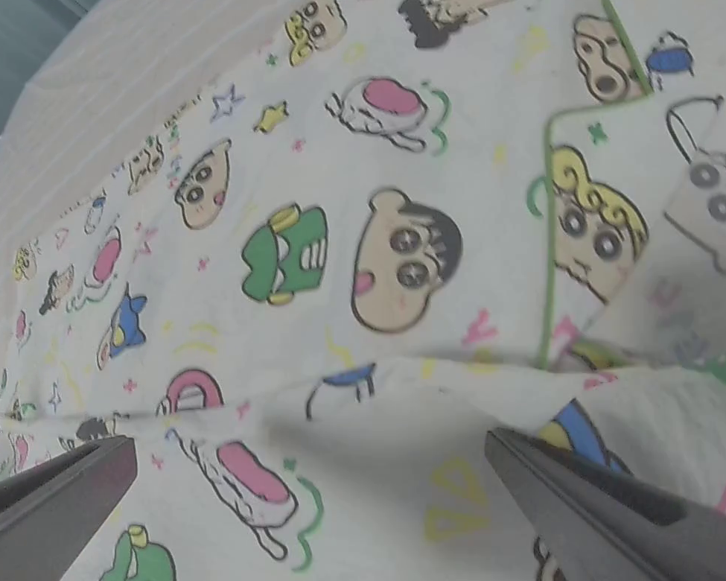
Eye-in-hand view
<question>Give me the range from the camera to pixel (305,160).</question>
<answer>About 6.9in.</answer>
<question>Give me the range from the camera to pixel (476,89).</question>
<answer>About 5.7in.</answer>
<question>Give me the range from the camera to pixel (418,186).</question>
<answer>About 5.7in.</answer>
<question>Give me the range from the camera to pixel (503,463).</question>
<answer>About 3.6in.</answer>
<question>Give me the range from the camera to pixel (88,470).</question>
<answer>About 2.5in.</answer>
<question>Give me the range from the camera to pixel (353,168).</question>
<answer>About 6.3in.</answer>
